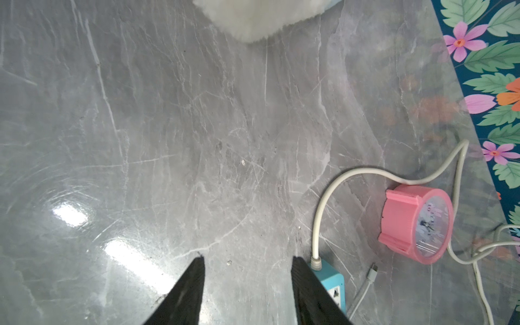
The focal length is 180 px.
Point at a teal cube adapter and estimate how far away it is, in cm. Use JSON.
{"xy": [333, 286], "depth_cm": 7.2}
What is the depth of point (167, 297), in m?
0.067
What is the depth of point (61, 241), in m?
0.145
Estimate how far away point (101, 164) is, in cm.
15.3
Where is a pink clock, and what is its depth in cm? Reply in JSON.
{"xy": [418, 210], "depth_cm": 24.4}
